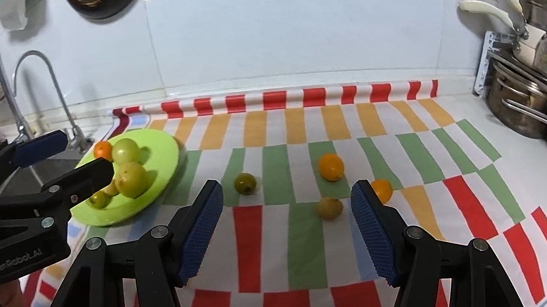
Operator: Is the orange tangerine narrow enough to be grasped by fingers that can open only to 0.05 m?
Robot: yes
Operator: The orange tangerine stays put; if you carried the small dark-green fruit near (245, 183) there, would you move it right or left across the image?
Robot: right
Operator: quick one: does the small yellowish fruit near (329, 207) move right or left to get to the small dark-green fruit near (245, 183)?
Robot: left
